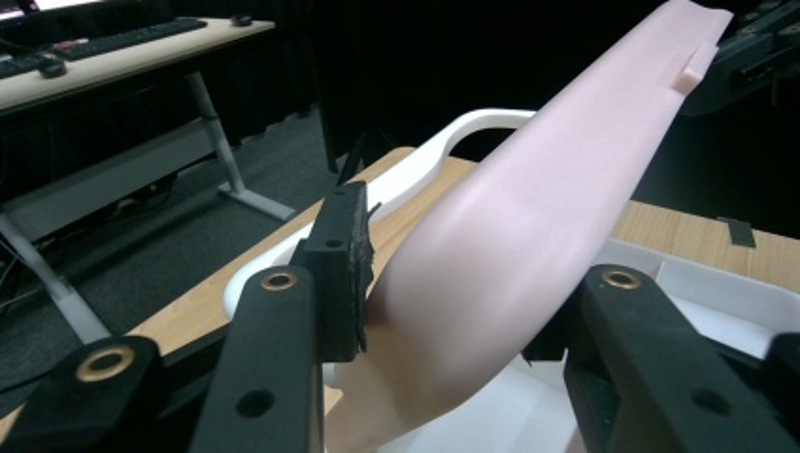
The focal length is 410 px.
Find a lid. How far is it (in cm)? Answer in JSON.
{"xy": [527, 206], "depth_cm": 8.4}
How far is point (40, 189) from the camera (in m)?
1.32
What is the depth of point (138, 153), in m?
1.52
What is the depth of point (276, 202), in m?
1.77
